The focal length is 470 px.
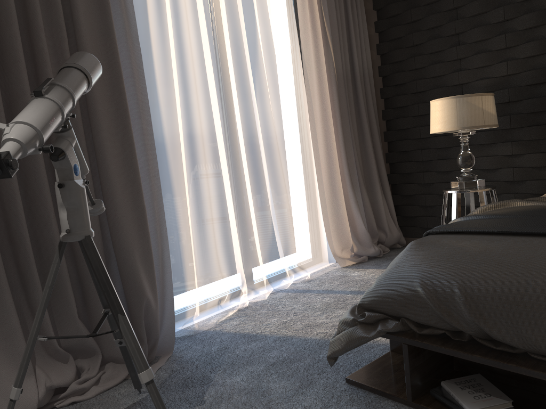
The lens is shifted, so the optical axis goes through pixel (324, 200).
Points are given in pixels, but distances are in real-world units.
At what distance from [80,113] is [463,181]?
7.76 ft

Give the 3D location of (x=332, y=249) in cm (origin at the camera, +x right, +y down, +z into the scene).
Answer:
(7, 41, 386)

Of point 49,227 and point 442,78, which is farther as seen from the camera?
point 442,78

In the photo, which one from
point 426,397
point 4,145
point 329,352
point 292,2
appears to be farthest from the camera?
point 292,2

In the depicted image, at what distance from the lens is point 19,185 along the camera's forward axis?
6.51 feet

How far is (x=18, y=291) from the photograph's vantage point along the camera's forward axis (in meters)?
1.97

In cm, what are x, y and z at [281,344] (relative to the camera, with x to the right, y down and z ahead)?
(-22, 74, 239)

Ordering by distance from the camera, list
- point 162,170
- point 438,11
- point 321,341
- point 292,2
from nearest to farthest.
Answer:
1. point 321,341
2. point 162,170
3. point 292,2
4. point 438,11

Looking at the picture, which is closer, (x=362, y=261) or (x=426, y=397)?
(x=426, y=397)

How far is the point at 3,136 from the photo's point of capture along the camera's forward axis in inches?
49.5

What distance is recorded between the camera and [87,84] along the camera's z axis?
1.67 metres

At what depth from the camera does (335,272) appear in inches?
146

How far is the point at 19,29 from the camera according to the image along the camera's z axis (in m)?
2.03

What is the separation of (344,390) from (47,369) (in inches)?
49.3

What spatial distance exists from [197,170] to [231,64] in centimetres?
73

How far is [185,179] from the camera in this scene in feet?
8.81

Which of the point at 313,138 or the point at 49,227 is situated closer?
the point at 49,227

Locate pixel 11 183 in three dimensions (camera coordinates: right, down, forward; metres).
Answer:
(-1.26, -0.07, 1.89)

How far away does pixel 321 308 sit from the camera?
2.88 m

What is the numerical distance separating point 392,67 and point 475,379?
10.3 feet

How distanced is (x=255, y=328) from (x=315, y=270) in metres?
1.18

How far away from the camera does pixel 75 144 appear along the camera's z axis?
1.57 metres

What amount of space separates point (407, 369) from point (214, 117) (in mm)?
1888
